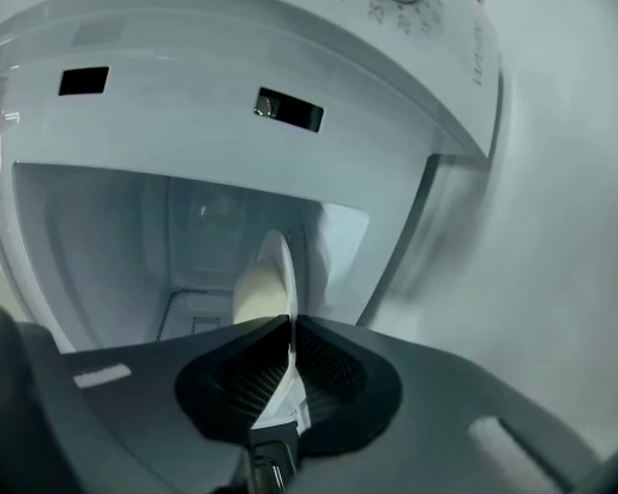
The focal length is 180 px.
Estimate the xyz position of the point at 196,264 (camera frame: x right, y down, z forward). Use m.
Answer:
(-0.227, 0.039, 0.329)

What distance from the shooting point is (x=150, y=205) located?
0.23 metres

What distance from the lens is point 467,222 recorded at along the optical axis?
99mm

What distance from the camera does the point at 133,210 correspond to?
19.1 cm

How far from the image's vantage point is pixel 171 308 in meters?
0.29

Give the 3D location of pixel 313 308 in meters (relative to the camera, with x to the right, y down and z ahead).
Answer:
(0.004, 0.050, 0.144)

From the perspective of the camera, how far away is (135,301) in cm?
21.3

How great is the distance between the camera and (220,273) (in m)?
0.35

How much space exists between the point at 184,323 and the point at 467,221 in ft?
1.33

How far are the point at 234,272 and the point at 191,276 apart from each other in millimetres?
92

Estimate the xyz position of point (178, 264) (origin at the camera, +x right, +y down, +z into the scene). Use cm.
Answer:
(-26.2, 4.0, 31.6)

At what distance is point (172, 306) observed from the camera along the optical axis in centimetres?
29.2

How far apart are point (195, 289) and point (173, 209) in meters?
0.17

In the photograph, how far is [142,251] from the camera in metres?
0.23

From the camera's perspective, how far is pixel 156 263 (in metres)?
0.28
